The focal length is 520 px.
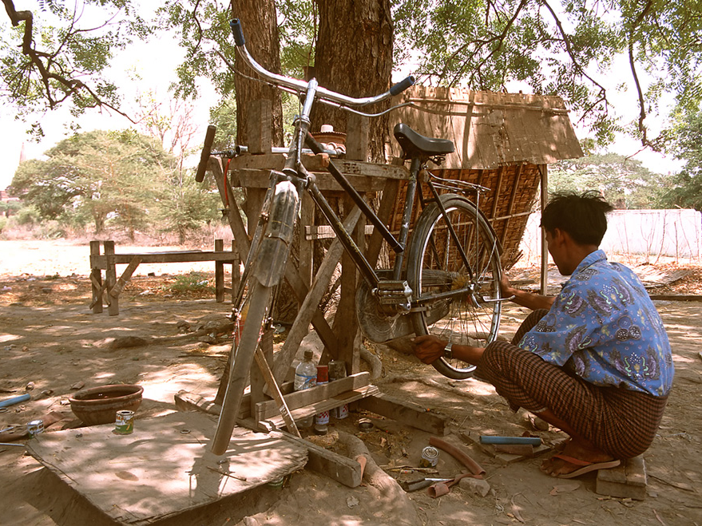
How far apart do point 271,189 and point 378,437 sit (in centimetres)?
186

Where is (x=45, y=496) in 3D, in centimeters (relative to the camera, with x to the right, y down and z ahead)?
(-140, 108, 237)

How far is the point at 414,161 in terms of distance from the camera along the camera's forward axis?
3342mm

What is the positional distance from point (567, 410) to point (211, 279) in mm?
9974

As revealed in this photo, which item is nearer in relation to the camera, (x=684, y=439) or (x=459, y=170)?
(x=684, y=439)

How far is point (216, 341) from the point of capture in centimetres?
569

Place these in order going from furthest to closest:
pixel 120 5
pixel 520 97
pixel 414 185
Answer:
1. pixel 120 5
2. pixel 520 97
3. pixel 414 185

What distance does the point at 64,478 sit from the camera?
217cm

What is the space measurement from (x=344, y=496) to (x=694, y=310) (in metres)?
7.04

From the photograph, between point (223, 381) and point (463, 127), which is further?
point (463, 127)

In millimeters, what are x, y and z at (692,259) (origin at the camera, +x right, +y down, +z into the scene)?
(8686, -103, 13569)

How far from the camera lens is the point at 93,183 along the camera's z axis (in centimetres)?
2853

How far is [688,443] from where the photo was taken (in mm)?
3233

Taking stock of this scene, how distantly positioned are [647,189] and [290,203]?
47.4 m

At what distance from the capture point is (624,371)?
8.36 feet

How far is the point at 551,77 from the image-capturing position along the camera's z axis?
10.6 meters

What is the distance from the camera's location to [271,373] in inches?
108

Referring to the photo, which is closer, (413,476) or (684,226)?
(413,476)

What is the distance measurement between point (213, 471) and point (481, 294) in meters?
2.73

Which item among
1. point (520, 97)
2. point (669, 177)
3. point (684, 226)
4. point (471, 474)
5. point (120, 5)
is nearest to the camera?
point (471, 474)

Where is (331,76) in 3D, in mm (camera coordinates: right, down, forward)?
(-181, -1752, 4899)

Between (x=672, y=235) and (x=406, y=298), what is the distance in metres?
15.5

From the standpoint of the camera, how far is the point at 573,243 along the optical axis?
114 inches
